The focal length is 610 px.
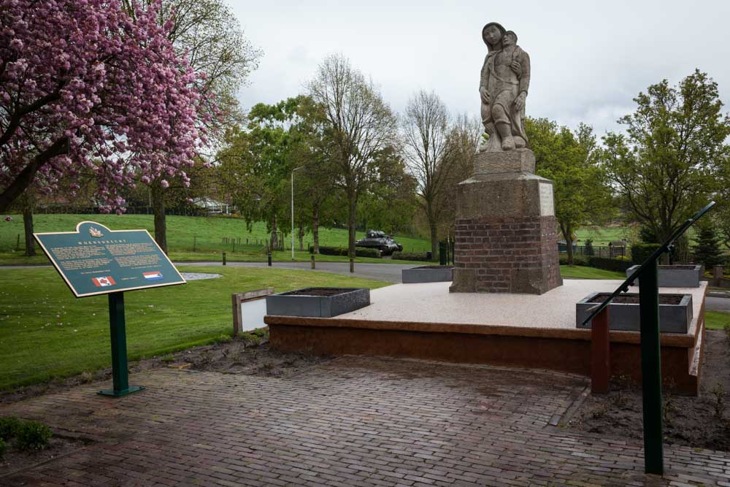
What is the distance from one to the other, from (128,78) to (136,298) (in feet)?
26.0

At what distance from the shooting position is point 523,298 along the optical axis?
35.4 feet

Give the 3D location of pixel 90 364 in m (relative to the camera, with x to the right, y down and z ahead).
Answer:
(-3.89, 1.72, 8.65)

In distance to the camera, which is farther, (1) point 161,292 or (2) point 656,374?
(1) point 161,292

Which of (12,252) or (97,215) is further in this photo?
(97,215)

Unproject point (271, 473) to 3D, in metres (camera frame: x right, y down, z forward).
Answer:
(-0.69, 1.70, 4.51)

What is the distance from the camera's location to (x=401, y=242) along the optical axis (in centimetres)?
7231

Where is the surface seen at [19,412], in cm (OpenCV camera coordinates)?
(-354, 174, 625)

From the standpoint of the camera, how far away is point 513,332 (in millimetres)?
7562

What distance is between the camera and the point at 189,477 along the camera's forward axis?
175 inches

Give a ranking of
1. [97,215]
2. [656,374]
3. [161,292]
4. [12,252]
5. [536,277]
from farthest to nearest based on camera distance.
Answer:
1. [97,215]
2. [12,252]
3. [161,292]
4. [536,277]
5. [656,374]

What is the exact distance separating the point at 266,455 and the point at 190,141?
9254 mm

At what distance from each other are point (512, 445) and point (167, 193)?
20797 mm

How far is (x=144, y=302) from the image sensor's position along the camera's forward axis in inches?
661

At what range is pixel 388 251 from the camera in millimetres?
50500

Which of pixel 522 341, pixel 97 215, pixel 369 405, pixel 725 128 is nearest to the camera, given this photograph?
pixel 369 405

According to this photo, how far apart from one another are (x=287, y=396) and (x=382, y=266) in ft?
93.8

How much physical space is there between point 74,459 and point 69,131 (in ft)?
24.1

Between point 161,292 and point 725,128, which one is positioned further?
point 725,128

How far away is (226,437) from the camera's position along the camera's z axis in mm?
5316

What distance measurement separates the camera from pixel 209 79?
21984 millimetres

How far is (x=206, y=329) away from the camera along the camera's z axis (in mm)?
11367

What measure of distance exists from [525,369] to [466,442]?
2713 millimetres
